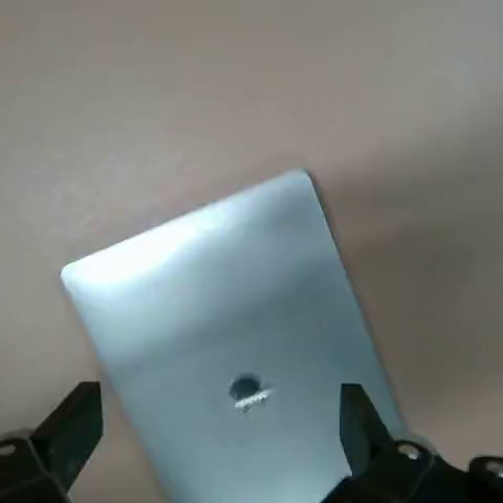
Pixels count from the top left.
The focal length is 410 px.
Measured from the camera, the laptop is 333 mm away.
